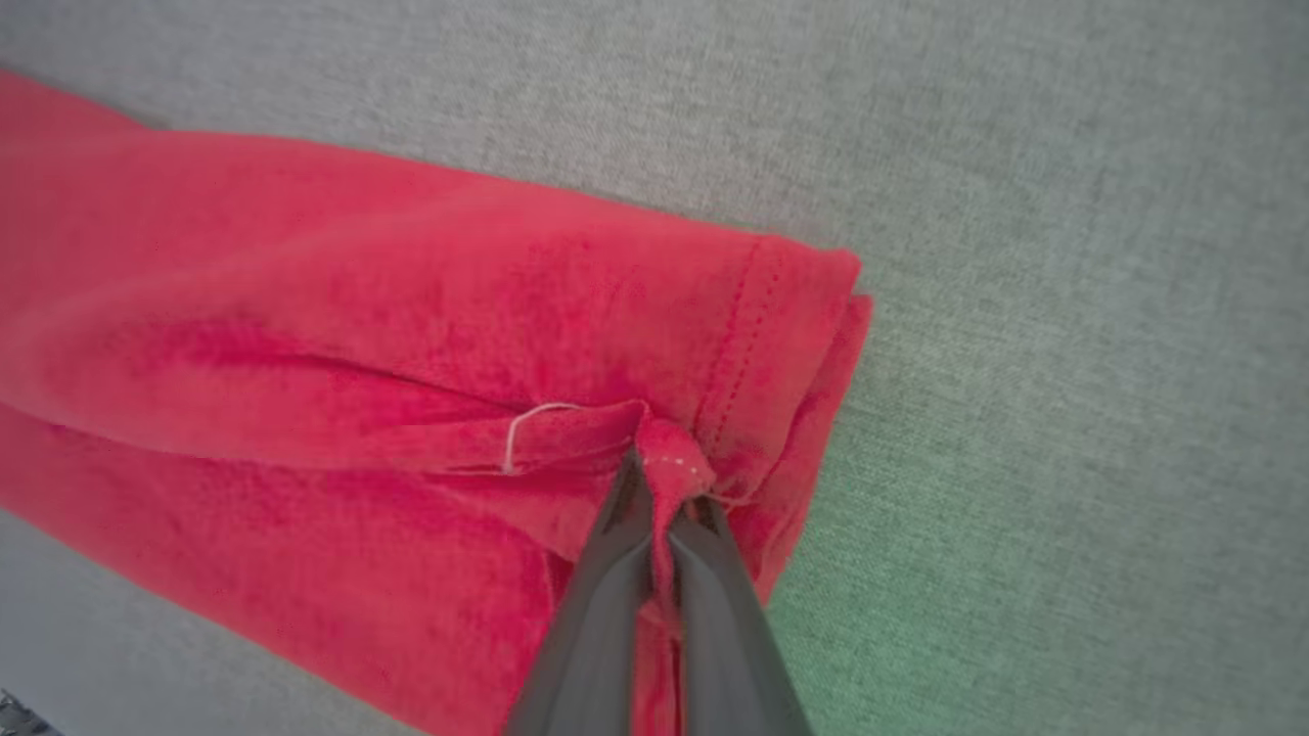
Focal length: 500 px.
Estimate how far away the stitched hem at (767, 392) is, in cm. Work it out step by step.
True size ≈ 4.6 cm
Edge pixels: (732, 505), (807, 268)
Apparent size = √((807 - 732)² + (505 - 268)²) = 249 px
Depth = focal length × true size / apparent size = 500 × 4.6 / 249 = 9.2 cm
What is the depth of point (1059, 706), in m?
0.098
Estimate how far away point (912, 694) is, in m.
0.102
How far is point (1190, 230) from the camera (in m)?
0.098
